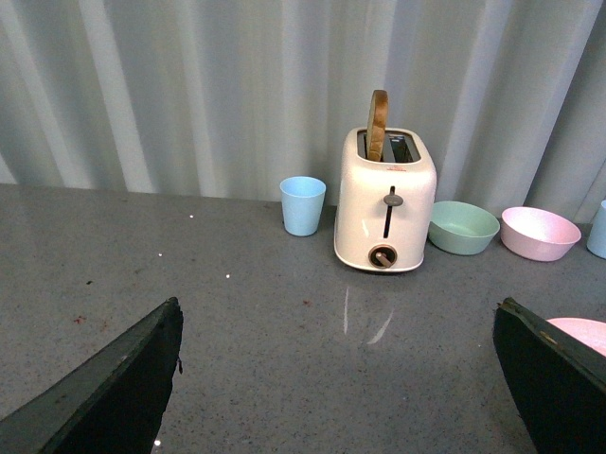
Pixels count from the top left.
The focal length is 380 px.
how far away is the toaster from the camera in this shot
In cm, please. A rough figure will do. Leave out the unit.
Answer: 48
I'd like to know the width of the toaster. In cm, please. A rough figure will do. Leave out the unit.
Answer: 13
